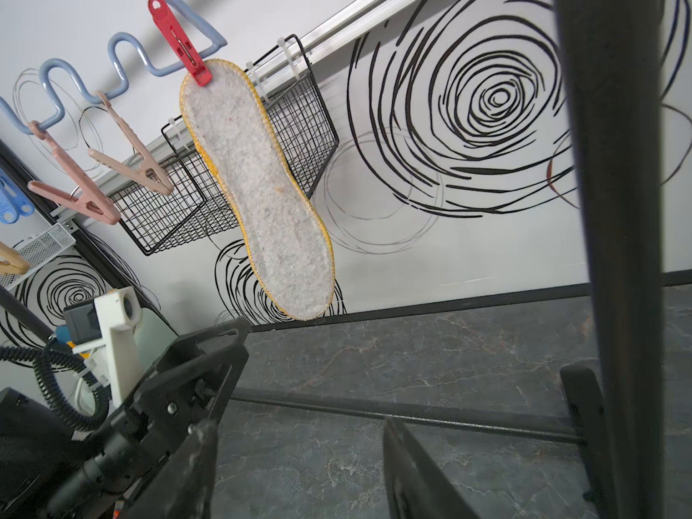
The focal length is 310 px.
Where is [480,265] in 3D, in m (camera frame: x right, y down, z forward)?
(0.199, 0.008, 0.503)

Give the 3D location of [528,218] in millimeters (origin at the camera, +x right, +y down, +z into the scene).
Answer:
(241, -53, 454)

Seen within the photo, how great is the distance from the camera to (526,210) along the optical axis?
1.481 ft

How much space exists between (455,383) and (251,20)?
1.613ft

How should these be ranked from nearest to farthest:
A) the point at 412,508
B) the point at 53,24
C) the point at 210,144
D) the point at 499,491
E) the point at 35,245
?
1. the point at 412,508
2. the point at 210,144
3. the point at 499,491
4. the point at 53,24
5. the point at 35,245

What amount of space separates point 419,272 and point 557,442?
0.265 metres

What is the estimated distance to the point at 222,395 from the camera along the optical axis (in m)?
0.223

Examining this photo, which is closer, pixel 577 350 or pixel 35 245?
pixel 577 350

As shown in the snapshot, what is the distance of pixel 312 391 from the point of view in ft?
1.588

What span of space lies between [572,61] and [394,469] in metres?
0.105

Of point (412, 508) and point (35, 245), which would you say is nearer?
point (412, 508)

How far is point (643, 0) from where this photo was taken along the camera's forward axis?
7.0 centimetres

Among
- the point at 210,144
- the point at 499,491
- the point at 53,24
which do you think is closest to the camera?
the point at 210,144

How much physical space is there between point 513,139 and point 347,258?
0.947ft

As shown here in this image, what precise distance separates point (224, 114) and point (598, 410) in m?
0.403

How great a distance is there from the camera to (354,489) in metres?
0.358

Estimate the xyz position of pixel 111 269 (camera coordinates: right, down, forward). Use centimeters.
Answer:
(-62.5, 2.6, 72.7)

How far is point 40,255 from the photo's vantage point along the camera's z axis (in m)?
0.567

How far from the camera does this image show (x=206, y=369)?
0.217m

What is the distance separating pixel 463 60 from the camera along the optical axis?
366 mm

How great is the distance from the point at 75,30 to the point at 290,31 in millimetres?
346

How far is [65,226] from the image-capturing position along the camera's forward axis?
0.635m
